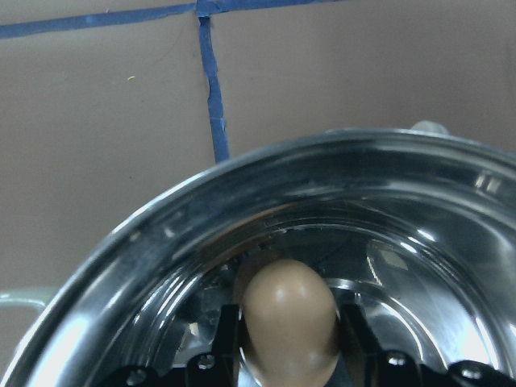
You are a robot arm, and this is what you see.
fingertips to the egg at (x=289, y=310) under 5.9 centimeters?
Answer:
yes
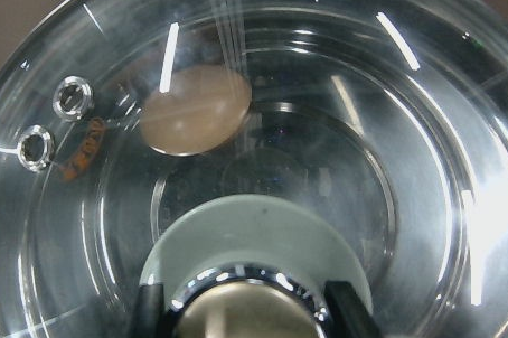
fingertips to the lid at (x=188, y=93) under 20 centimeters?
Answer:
yes
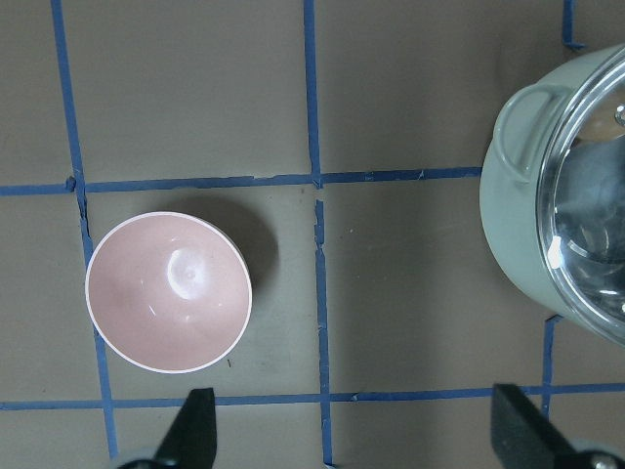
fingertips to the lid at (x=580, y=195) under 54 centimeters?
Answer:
yes
